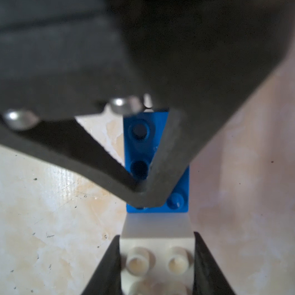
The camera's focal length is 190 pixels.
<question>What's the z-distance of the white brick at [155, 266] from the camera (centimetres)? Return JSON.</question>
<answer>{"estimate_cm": 8.0}</answer>
